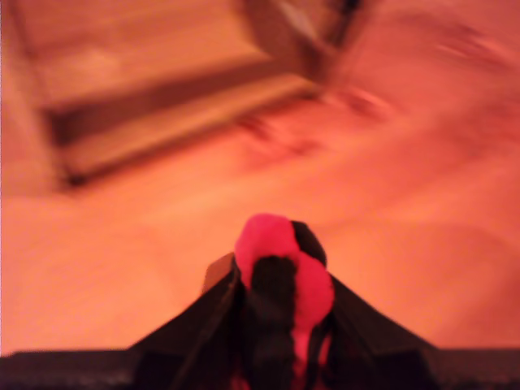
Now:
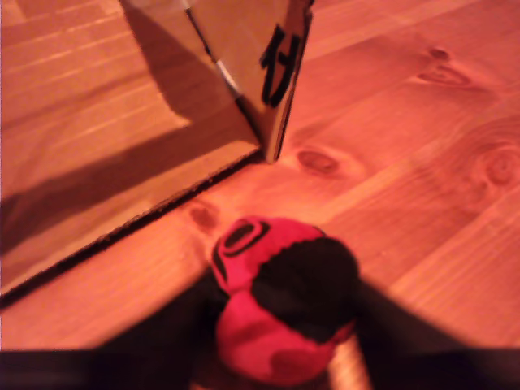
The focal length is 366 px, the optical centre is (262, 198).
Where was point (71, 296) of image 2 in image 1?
[157, 174]
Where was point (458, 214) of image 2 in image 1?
[472, 156]
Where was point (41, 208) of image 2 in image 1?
[140, 99]
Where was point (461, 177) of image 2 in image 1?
[477, 129]
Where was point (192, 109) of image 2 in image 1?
[259, 39]
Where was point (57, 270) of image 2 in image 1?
[145, 153]
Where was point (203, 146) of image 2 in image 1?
[265, 72]
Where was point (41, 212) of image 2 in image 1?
[139, 102]
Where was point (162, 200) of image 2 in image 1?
[230, 111]
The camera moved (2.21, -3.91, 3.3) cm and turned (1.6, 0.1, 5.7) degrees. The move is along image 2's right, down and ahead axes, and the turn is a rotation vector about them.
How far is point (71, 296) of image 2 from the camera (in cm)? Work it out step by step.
In image 1: (157, 174)
Lens distortion: small
With the camera's turn undone = (157, 174) rotated by (-1.6, -0.1, -5.7) degrees = (155, 195)
Parallax in y = 195 - 296 = -101 px
Pixels from centre = 195 - 198 = -3 px
Depth = (focal length * move down - pixels from centre * move ahead) / parallax = (366 * (-3.91) - (-3) * 3.3) / (-101) = (-1431.06 - (-9.9)) / (-101) = -1421.16 / (-101) = 14.1 cm
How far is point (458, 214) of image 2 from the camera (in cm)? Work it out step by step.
In image 1: (472, 156)
Lens distortion: small
With the camera's turn undone = (472, 156) rotated by (-1.6, -0.1, -5.7) degrees = (466, 146)
Parallax in y = 146 - 214 = -68 px
Pixels from centre = 146 - 198 = -52 px
Depth = (focal length * move down - pixels from centre * move ahead) / parallax = (366 * (-3.91) - (-52) * 3.3) / (-68) = (-1431.06 - (-171.6)) / (-68) = -1259.46 / (-68) = 18.5 cm
